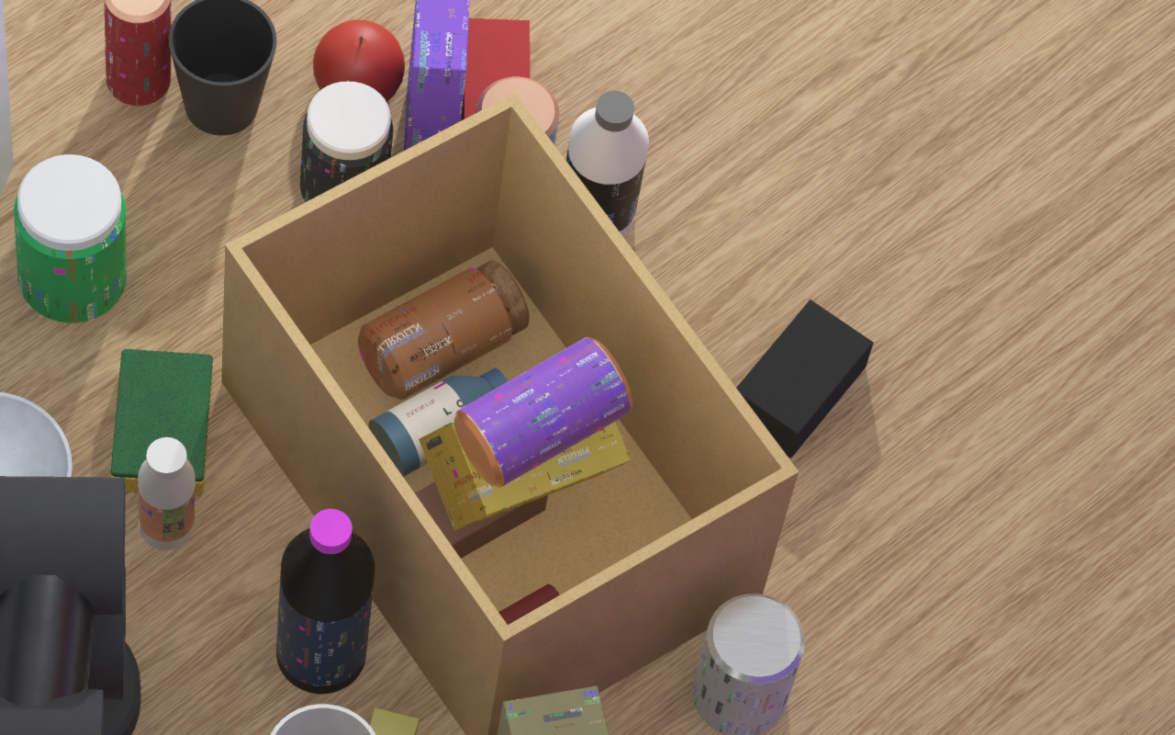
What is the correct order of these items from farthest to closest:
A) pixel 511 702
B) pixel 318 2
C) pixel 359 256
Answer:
pixel 318 2 → pixel 359 256 → pixel 511 702

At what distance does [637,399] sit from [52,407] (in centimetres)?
46.0

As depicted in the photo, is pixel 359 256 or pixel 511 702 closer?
pixel 511 702

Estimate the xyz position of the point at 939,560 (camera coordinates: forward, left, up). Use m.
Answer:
(3.310, -0.277, -0.152)

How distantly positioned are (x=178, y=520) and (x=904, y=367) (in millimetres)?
607

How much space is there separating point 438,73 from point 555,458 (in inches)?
12.75

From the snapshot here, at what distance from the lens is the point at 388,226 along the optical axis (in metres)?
3.26

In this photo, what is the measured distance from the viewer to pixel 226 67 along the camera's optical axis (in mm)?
3452

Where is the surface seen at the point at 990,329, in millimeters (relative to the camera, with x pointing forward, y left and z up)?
(3413, -327, 31)

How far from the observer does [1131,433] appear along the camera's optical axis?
3.38 metres

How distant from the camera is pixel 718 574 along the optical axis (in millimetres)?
3169

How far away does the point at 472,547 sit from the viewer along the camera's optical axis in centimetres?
326.4

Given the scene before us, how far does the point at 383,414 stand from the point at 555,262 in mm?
181

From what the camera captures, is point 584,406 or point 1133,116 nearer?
point 584,406

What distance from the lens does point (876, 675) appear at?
3.26 m

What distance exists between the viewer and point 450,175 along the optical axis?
3248 millimetres

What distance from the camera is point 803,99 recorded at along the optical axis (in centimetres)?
350.1

